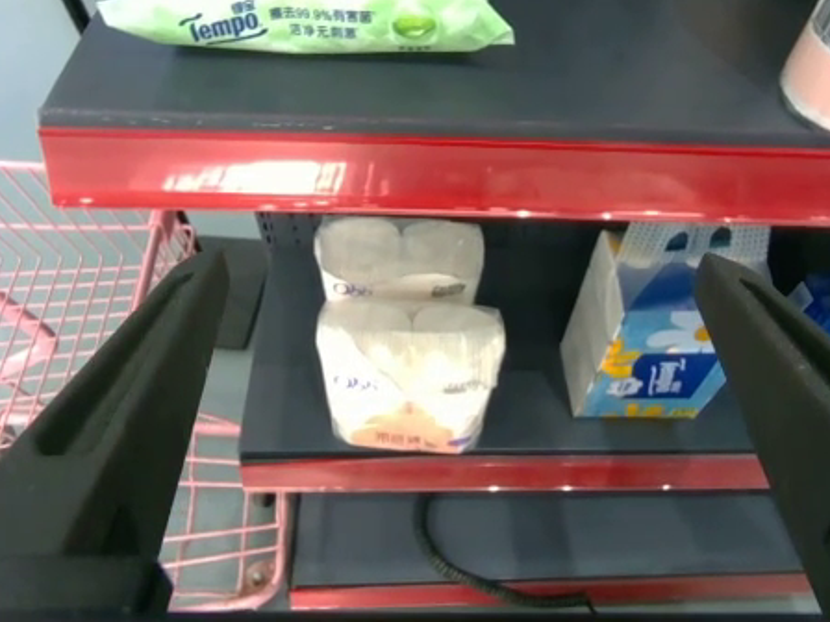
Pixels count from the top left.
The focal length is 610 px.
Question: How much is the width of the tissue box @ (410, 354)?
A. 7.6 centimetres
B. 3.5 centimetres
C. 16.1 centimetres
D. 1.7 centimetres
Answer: C

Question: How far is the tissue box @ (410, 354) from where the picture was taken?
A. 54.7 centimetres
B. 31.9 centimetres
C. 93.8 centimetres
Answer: A

